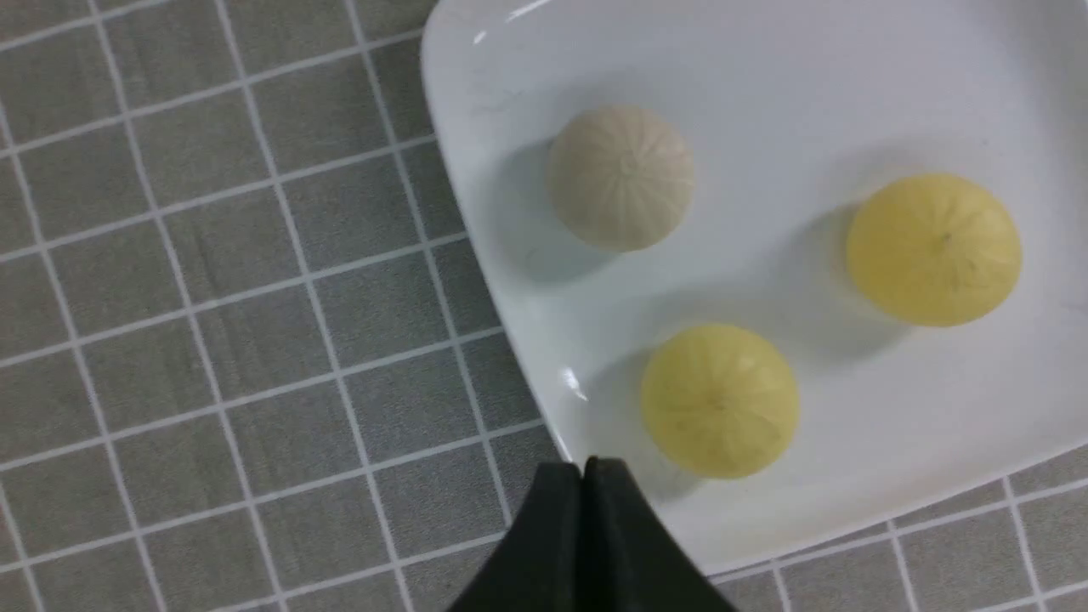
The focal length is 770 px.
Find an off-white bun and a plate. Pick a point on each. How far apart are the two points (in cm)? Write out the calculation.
Off-white bun: pixel (621, 167), depth ~ 26.1 cm
Plate: pixel (833, 96), depth ~ 30.2 cm
Gap in the image plane ~ 9.4 cm
Depth gap = 30.2 - 26.1 = 4.1 cm
Straight-line distance = sqrt(gap in the image plane**2 + depth gap**2) = sqrt(9.4**2 + 4.1**2) = 10.3 cm
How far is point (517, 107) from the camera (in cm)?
29.6
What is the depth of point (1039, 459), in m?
0.291
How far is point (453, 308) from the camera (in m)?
0.312
